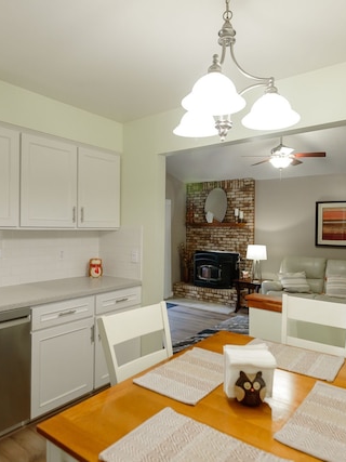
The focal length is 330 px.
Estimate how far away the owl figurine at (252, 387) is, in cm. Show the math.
Opposite edges: (250, 373), (250, 407)
Physical span: about 11.2 cm
Span in pixels = 407 - 373 = 34 px
Depth = focal length * physical span / span in pixels = 330 * 11.2 / 34 = 108.7 cm
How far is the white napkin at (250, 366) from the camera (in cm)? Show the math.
Opposite edges: (263, 343), (263, 401)
Physical span: about 20.0 cm
Span in pixels = 401 - 343 = 58 px
Depth = focal length * physical span / span in pixels = 330 * 20.0 / 58 = 113.8 cm
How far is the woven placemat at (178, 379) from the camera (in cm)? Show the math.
Opposite edges: (152, 391), (221, 354)
Physical span: about 31.2 cm
Span in pixels = sqrt((221 - 152)^2 + (391 - 354)^2) = 78 px
Depth = focal length * physical span / span in pixels = 330 * 31.2 / 78 = 132.0 cm
